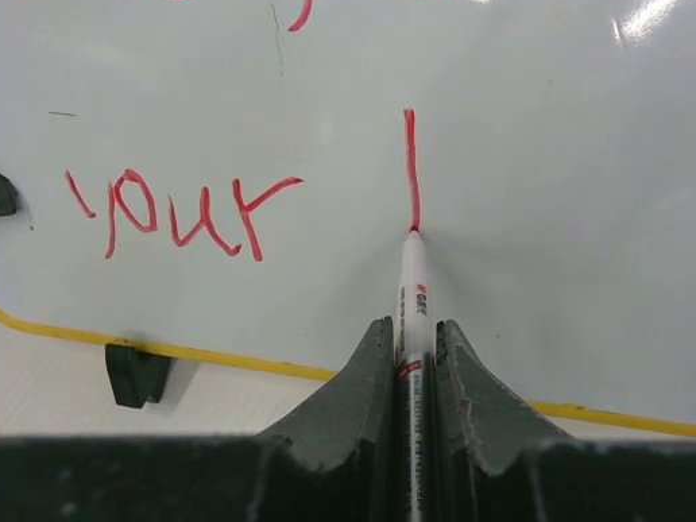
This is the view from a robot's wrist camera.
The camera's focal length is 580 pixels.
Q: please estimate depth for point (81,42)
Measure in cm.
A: 21.6 cm.
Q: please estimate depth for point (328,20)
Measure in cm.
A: 18.6 cm.
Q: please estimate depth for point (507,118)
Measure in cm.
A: 18.2 cm.
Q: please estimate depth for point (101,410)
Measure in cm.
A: 29.2 cm.
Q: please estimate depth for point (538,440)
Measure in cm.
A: 7.3 cm.
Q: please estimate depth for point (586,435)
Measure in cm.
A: 24.6 cm.
